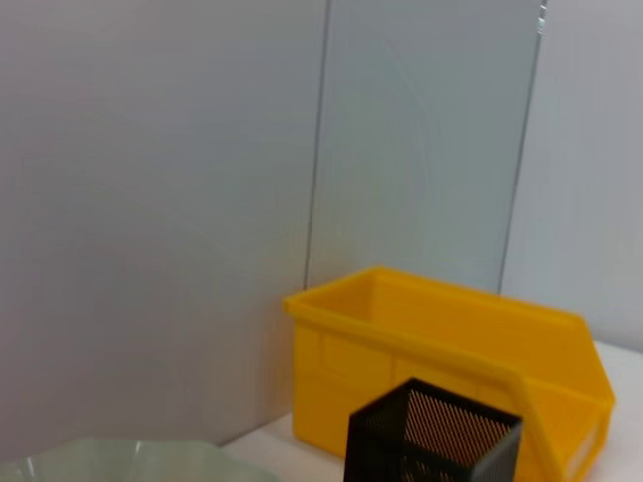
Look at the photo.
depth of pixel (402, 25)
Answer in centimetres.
That's 62.5 cm.

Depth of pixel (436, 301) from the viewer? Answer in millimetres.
604 mm or so.

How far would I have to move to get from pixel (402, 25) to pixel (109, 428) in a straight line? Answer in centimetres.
~41.7 cm

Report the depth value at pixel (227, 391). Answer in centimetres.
About 53.9 cm.

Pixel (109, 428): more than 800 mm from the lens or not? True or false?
false

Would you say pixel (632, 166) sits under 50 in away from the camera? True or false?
true

